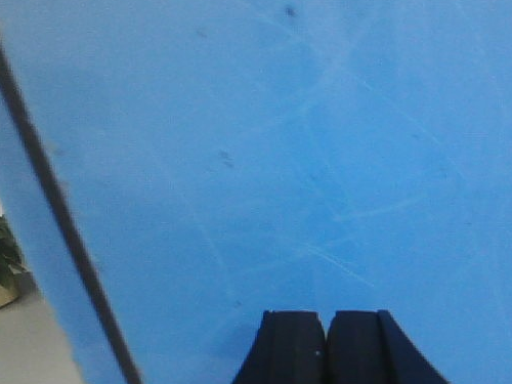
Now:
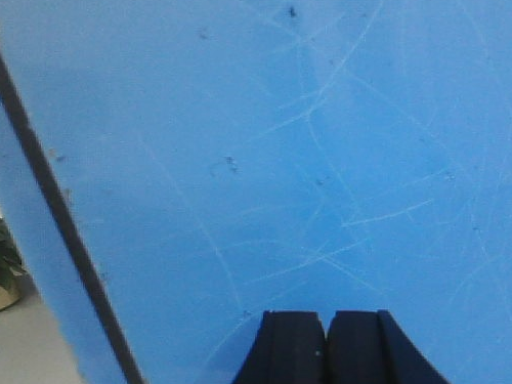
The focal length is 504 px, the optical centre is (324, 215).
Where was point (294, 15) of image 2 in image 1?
[293, 15]
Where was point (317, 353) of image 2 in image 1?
on the gripper
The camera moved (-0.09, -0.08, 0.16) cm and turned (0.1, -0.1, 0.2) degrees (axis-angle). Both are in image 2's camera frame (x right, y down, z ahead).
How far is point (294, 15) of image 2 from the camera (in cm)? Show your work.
Same point in image 1: (293, 15)
Lens distortion: small
Without the rotation = (293, 15) rotated by (-0.1, 0.1, -0.2) degrees = (293, 16)
Disparity in x = 293 - 294 = -1 px, too small to triangulate
Depth by eye ≈ 12.1 cm
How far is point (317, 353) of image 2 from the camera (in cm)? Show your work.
Same point in image 1: it moves with the camera, so can't triangulate
Depth by eye ≈ 9.7 cm
